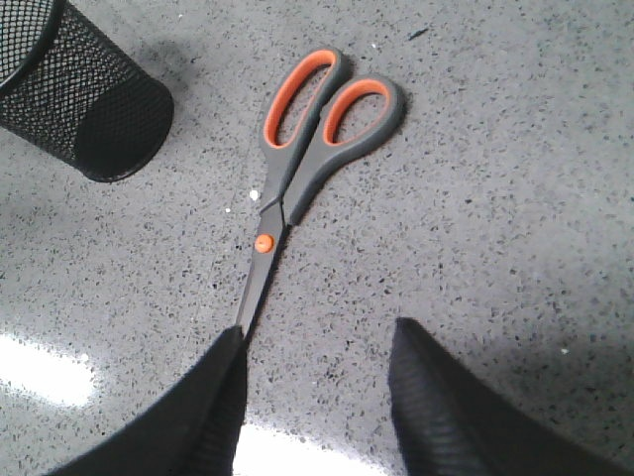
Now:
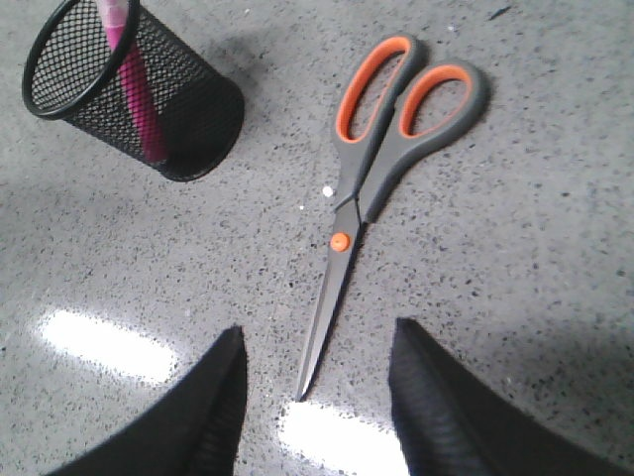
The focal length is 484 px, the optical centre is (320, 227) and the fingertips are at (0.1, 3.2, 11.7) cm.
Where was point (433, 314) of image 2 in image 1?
[349, 312]
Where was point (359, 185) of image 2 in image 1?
[284, 189]
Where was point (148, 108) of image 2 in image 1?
[70, 105]
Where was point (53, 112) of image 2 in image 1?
out of view
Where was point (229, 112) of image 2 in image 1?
[157, 114]
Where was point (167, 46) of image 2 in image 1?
[94, 44]
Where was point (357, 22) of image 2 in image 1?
[287, 34]
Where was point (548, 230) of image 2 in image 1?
[452, 233]
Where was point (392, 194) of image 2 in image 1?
[316, 199]
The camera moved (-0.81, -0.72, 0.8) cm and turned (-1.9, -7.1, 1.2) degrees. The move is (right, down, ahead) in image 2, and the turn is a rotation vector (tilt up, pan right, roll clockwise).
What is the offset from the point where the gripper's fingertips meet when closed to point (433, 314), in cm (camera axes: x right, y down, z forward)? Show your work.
Same point in image 1: (349, 312)
Lens distortion: small
Without the rotation = (349, 312) rotated by (1.9, 7.1, -1.2) degrees = (411, 295)
Shift in x = 411 − 433 = -22 px
Pixels from centre = 411 − 320 = 91 px
Depth = (focal length × move right − pixels from centre × move ahead) / shift = (484 × (-0.81) − 91 × 0.8) / (-22) = (-392.04 − 72.8) / (-22) = -464.84 / (-22) = 21.1 cm
Right of the camera = (x − centre x) × depth / focal length = (433 − 320) × 21.1 / 484 = 4.9 cm
Down from the camera = (y − centre y) × depth / focal length = (314 − 227) × 21.1 / 484 = 3.8 cm
Offset = (right, down, depth) − fingertips = (4.9, 3.8, 21.1) − (0.1, 3.2, 11.7) = (4.8, 0.6, 9.4) cm
Between the fingers? no
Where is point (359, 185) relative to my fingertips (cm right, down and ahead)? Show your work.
Same point in image 1: (284, 189)
Lens distortion: small
Without the rotation = (284, 189) rotated by (1.9, 7.1, -1.2) degrees = (343, 173)
Shift in x = 343 − 359 = -16 px
Pixels from centre = 343 − 320 = 23 px
Depth = (focal length × move right − pixels from centre × move ahead) / shift = (484 × (-0.81) − 23 × 0.8) / (-16) = (-392.04 − 18.4) / (-16) = -410.44 / (-16) = 25.7 cm
Right of the camera = (x − centre x) × depth / focal length = (359 − 320) × 25.7 / 484 = 2.1 cm
Down from the camera = (y − centre y) × depth / focal length = (185 − 227) × 25.7 / 484 = -2.2 cm
Offset = (right, down, depth) − fingertips = (2.1, -2.2, 25.7) − (0.1, 3.2, 11.7) = (2.0, -5.4, 14.0) cm
Between the fingers? no
